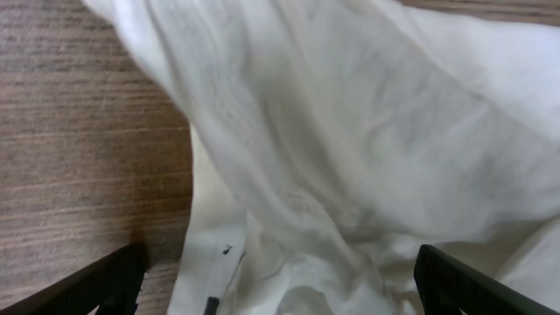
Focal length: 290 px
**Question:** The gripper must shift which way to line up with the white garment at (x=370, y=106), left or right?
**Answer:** right

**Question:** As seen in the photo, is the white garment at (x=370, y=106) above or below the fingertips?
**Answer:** above

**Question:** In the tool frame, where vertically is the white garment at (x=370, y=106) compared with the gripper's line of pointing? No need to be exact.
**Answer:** up by 4 cm

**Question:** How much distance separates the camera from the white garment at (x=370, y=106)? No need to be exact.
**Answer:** 10 cm

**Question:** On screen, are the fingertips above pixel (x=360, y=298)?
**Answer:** yes

